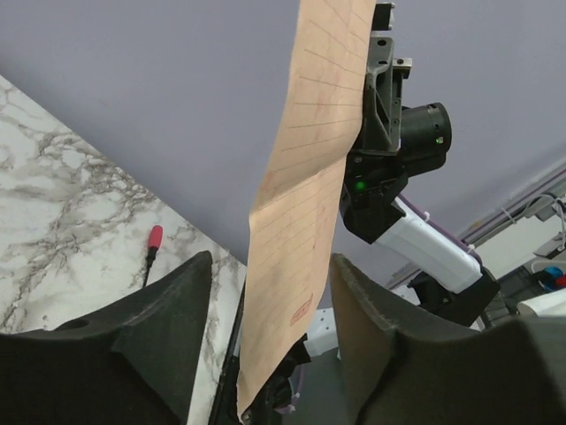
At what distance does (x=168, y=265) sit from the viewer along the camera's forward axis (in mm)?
667

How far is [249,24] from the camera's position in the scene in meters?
0.63

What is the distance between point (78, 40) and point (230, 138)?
341mm

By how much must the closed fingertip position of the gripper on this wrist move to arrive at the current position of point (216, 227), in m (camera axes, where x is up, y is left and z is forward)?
(-0.006, 0.162, 0.693)

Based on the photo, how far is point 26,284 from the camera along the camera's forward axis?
457 mm

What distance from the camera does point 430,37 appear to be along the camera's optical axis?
61.3 centimetres

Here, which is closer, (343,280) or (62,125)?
(343,280)

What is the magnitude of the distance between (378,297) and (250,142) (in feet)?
2.22

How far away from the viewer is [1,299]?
42.5cm

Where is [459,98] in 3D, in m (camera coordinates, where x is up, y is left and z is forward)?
(0.228, -0.335, 0.665)

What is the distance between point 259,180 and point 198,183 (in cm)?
14.1

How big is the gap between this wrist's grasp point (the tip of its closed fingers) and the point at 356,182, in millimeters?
269

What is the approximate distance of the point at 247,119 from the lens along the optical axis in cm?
71.3

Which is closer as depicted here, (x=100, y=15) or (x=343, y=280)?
(x=343, y=280)

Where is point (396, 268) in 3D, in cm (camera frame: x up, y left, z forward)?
(-12.9, -27.6, 86.2)

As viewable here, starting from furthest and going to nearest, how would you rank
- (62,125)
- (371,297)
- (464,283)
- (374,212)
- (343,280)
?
(62,125) → (464,283) → (374,212) → (343,280) → (371,297)

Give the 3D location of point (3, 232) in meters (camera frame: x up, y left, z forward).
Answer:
(-0.022, 0.395, 0.478)

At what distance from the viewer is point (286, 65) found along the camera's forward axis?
25.89 inches

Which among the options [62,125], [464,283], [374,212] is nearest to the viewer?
[374,212]

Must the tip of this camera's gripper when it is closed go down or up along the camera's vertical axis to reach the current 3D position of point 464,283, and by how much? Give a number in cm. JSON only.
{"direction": "down", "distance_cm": 7.6}

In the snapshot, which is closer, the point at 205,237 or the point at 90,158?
the point at 90,158

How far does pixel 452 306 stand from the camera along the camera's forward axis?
1.659 ft

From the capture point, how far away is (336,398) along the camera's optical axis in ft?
2.50

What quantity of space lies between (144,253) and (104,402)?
623 millimetres

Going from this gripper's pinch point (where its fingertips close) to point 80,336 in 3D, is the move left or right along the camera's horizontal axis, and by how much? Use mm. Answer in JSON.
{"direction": "left", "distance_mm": 28}

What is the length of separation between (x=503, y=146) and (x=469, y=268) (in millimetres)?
369

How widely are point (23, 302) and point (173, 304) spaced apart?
46.8 cm
